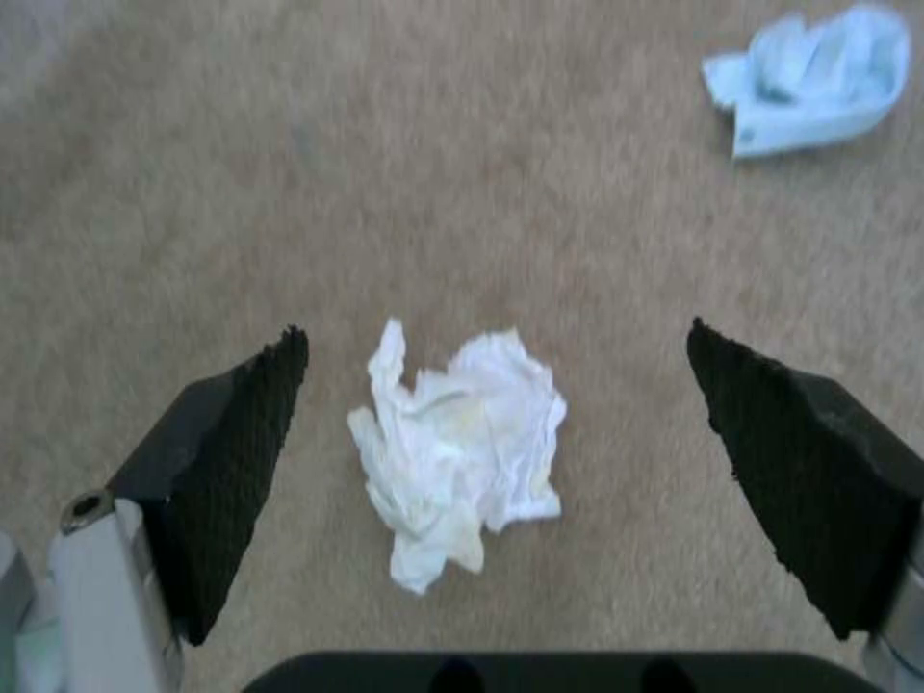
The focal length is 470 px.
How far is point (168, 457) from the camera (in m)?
0.077
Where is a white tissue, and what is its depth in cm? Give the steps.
Pixel: (457, 453)
Endpoints: (364, 468), (566, 410)
Size in pixels = sqrt((566 - 364)^2 + (468 - 410)^2) = 210 px
Actual size ≈ 10.4 cm
Distance = focal length * actual size / size in pixels = 470 * 10.4 / 210 = 23.3 cm
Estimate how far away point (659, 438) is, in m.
0.246
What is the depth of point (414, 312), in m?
0.273
